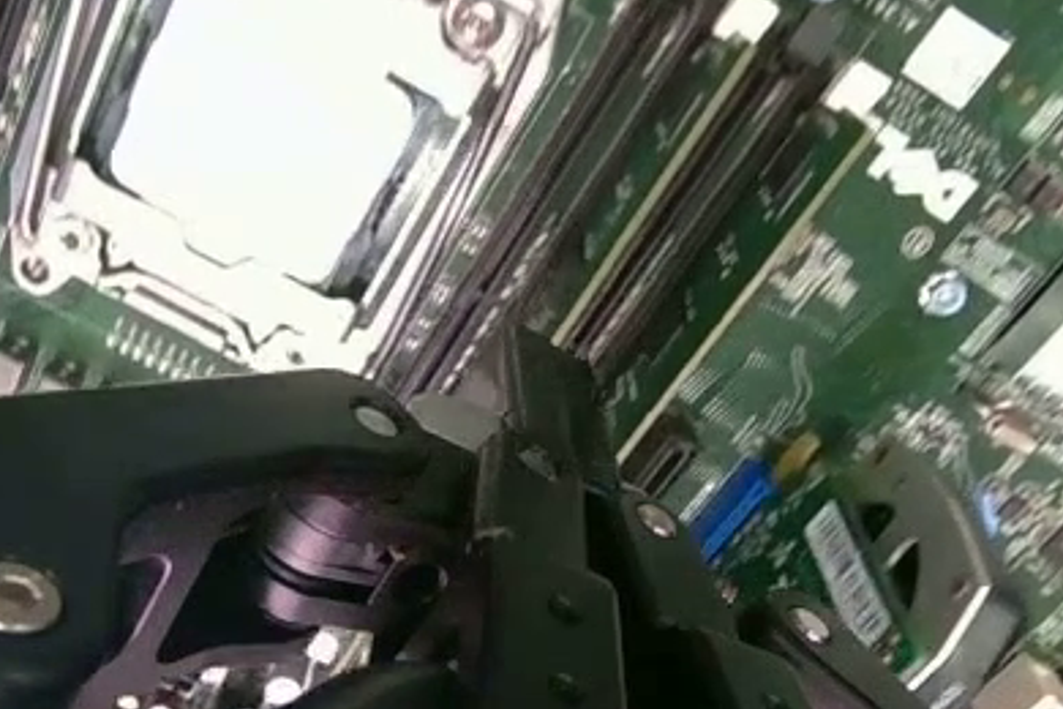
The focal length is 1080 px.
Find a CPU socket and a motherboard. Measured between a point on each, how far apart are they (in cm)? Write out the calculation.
CPU socket: at (282, 102), depth ≈ 18.1 cm
Motherboard: at (892, 129), depth ≈ 18.3 cm
Gap in the image plane ≈ 10.4 cm
Depth gap = 18.3 − 18.1 = 0.2 cm
Distance = √(gap in the image plane² + depth gap²) = √(10.4² + 0.2²) = 10.4 cm
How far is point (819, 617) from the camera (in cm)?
12.7
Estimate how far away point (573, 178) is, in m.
0.189
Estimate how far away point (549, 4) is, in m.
0.175
